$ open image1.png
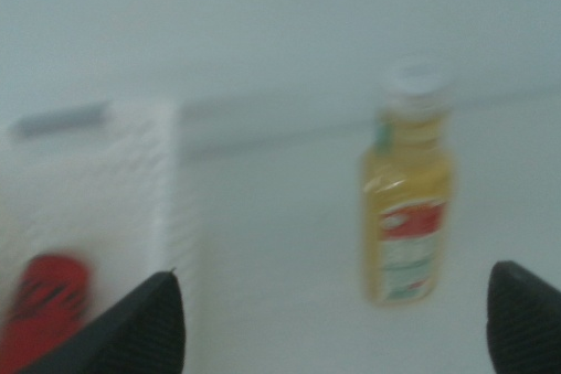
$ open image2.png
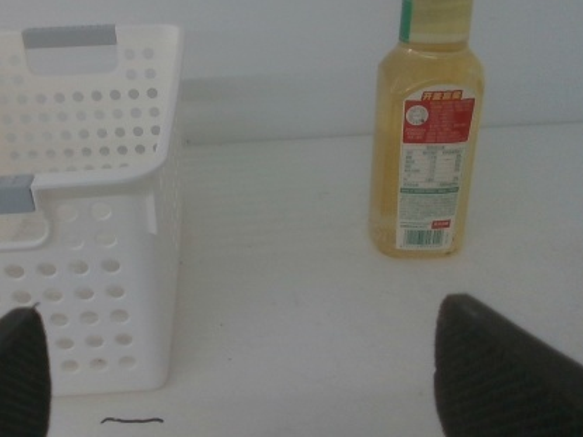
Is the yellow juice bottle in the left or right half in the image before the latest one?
right
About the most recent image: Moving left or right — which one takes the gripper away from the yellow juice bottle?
left
